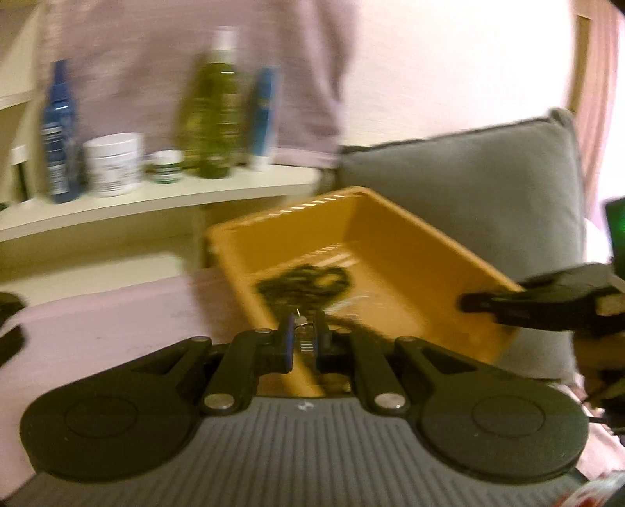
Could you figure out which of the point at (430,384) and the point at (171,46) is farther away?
the point at (171,46)
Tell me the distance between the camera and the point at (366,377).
around 6.9 cm
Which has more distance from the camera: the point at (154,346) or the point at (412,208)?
the point at (412,208)
